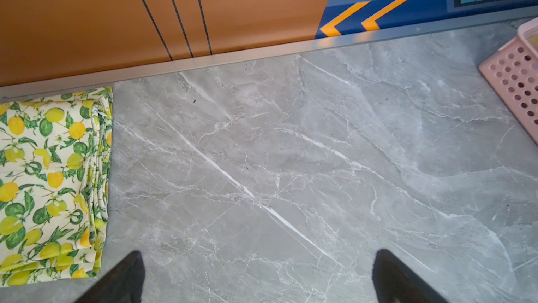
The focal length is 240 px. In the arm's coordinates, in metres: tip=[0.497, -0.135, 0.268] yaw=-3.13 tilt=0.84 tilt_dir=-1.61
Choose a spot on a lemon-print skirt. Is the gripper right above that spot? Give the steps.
Lemon-print skirt: pixel (29, 234)
Spot straight below the gripper: (251, 237)
Gap right in the image ~ -0.283 m
Gap up in the image ~ 0.005 m
Image right, in the arm's axes = (cos(yaw), sin(yaw)) = (cos(-3.13), sin(-3.13)) = (-1.000, -0.012)
Image up, in the arm's axes = (-sin(yaw), cos(yaw)) = (0.012, -1.000)
Move = gap right * image right + gap up * image up = -0.283 * (-1.000, -0.012) + 0.005 * (0.012, -1.000) = (0.283, -0.002) m
New position = tip + move = (0.497, -0.135) + (0.283, -0.002) = (0.780, -0.137) m
Length of the move = sqrt(0.283**2 + (-0.002)**2) = 0.283 m
Lined up (within 0.02 m)? 0.283 >= 0.02, so no
